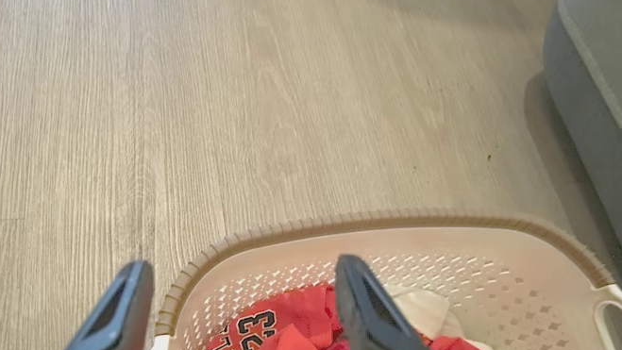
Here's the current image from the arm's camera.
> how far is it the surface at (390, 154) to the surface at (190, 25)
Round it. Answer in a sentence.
It's about 28 cm.
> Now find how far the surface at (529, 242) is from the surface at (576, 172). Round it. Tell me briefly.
Close to 30 cm.
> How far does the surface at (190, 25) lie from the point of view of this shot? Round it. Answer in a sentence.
Its depth is about 56 cm.
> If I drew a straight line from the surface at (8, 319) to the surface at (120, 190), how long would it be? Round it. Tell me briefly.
Straight line: 15 cm.
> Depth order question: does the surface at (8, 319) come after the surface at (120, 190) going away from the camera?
No
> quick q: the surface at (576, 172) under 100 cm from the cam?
Yes
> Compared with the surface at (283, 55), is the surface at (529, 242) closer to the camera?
Yes
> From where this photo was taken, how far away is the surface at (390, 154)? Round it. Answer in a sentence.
I'd say 53 cm.
